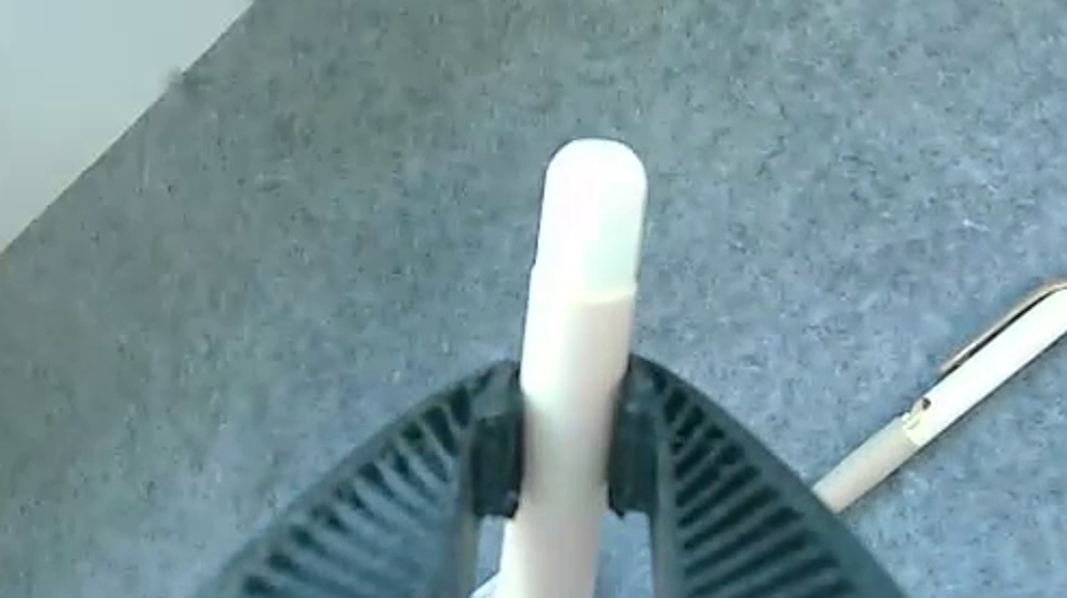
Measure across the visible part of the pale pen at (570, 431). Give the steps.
Actual span ≈ 1.1 cm
Endpoints: (526, 426), (609, 437)
Apparent span = sqrt((609 - 526)^2 + (437 - 426)^2) = 84 px
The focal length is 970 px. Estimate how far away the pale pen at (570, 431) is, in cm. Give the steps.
Depth = focal length * actual span / apparent span = 970 * 1.1 / 84 = 12.7 cm
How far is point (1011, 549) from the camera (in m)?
0.28
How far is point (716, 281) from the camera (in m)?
0.33
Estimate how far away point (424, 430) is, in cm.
11.0
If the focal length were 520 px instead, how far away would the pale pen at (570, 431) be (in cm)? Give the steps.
Depth = focal length * actual span / apparent span = 520 * 1.1 / 84 = 6.8 cm
